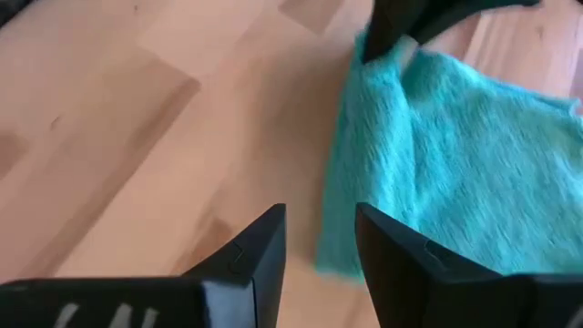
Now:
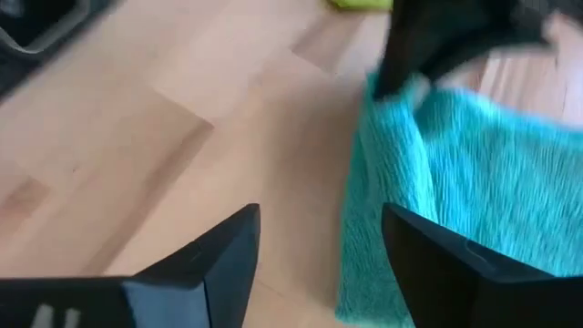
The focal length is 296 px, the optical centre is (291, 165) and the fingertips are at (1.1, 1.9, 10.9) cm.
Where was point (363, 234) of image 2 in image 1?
[345, 191]
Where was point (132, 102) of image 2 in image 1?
[115, 58]
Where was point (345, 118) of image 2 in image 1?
[333, 81]
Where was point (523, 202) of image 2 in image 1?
[500, 167]
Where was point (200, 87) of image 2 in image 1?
[187, 43]
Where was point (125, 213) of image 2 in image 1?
[109, 171]
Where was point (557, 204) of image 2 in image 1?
[531, 169]
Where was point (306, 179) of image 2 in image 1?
[293, 138]
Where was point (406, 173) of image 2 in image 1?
[389, 133]
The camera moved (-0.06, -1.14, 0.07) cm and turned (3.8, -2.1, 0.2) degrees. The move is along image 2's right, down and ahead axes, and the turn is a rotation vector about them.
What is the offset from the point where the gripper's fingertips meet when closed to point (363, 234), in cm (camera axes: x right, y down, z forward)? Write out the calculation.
Match in image 1: (345, 191)
Lens distortion: small
Corrected for the turn = (345, 191) rotated by (-3.8, 2.1, -0.2) degrees = (357, 211)
Shift in y = 211 − 234 = -23 px
Pixels from centre = 211 − 165 = 46 px
Depth = (focal length × move down − pixels from centre × move ahead) / shift = (296 × (-1.14) − 46 × 0.07) / (-23) = (-337.44 − 3.22) / (-23) = -340.66 / (-23) = 14.8 cm
Right of the camera = (x − centre x) × depth / focal length = (363 − 291) × 14.8 / 296 = 3.6 cm
Down from the camera = (y − centre y) × depth / focal length = (234 − 165) × 14.8 / 296 = 3.5 cm
Offset = (right, down, depth) − fingertips = (3.6, 3.5, 14.8) − (1.1, 1.9, 10.9) = (2.5, 1.6, 3.9) cm
Is that point where the fingertips would close? no
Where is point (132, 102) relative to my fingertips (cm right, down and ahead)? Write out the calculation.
Match in image 1: (115, 58)
Lens distortion: small
Corrected for the turn = (115, 58) rotated by (-3.8, 2.1, -0.2) degrees = (133, 82)
Shift in y = 82 − 102 = -20 px
Pixels from centre = 82 − 165 = -83 px
Depth = (focal length × move down − pixels from centre × move ahead) / shift = (296 × (-1.14) − (-83) × 0.07) / (-20) = (-337.44 − (-5.81)) / (-20) = -331.63 / (-20) = 16.6 cm
Right of the camera = (x − centre x) × depth / focal length = (132 − 291) × 16.6 / 296 = -8.9 cm
Down from the camera = (y − centre y) × depth / focal length = (102 − 165) × 16.6 / 296 = -3.5 cm
Offset = (right, down, depth) − fingertips = (-8.9, -3.5, 16.6) − (1.1, 1.9, 10.9) = (-10.0, -5.4, 5.7) cm
Is that point where the fingertips would close? no
